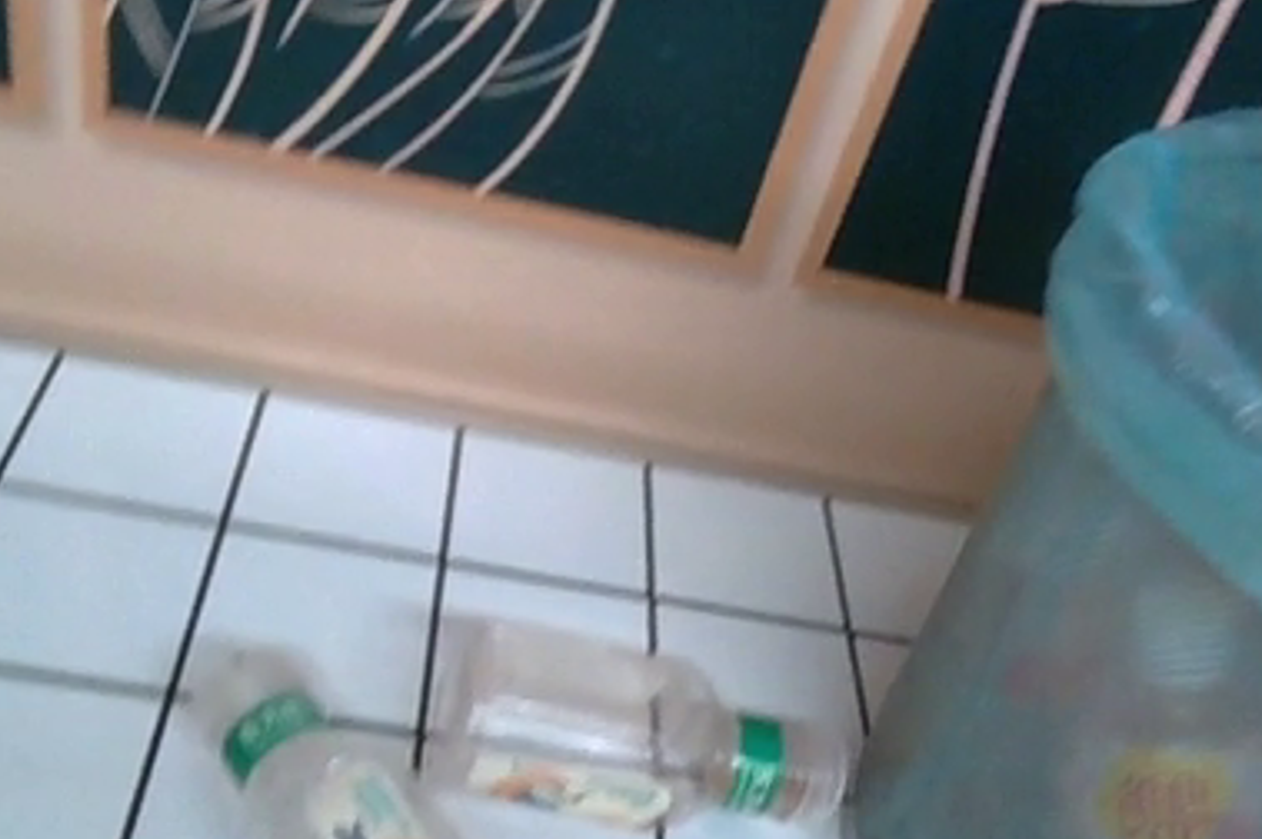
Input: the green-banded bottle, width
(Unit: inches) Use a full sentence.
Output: From the image, the width of the green-banded bottle is estimated at 2.6 inches.
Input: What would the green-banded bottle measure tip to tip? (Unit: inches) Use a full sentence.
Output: The estimate for the length of the green-banded bottle is 6.5 inches.
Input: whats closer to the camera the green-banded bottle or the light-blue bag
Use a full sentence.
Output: Of the green-banded bottle and the light-blue bag, the one in front from the camera's view is the light-blue bag.
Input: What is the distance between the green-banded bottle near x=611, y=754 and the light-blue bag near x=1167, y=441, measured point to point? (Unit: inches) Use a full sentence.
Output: The segment joining the green-banded bottle and the light-blue bag has a length of 9.6 inches.
